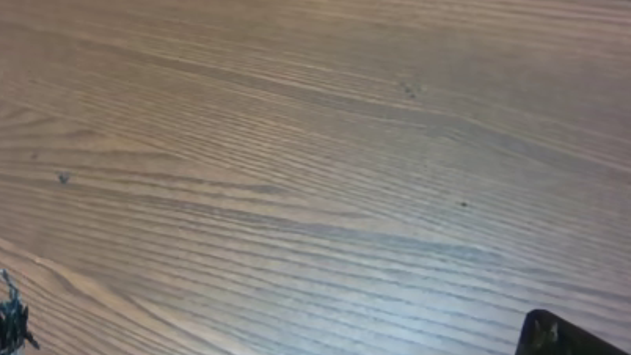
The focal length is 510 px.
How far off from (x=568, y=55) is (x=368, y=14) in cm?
17.4

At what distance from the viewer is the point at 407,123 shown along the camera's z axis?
0.43 meters

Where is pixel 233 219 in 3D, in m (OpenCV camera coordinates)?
(-0.067, 0.033, 0.411)

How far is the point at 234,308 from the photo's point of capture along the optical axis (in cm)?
38.4

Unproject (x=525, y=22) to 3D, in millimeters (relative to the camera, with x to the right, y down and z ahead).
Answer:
(183, -137, 456)

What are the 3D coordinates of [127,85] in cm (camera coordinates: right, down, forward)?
(-18.0, -8.8, 47.0)

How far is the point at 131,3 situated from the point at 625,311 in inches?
19.88

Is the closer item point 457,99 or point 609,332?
point 609,332

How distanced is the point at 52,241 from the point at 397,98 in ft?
1.04

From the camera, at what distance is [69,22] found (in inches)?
20.02

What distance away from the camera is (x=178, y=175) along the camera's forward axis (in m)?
0.43

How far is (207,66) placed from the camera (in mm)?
470

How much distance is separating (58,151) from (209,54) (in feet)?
0.55

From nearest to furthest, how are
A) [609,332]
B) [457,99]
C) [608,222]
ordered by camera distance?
1. [609,332]
2. [608,222]
3. [457,99]

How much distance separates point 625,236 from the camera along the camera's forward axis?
0.38 m

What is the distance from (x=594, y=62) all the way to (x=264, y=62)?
0.917 feet

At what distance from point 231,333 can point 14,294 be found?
0.19 m

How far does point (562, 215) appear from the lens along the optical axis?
0.39 metres

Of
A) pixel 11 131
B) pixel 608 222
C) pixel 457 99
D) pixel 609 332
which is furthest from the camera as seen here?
pixel 11 131

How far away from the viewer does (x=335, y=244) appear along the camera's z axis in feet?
1.30

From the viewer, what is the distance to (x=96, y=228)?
0.42 metres

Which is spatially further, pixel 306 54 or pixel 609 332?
pixel 306 54

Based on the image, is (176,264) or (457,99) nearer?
(176,264)
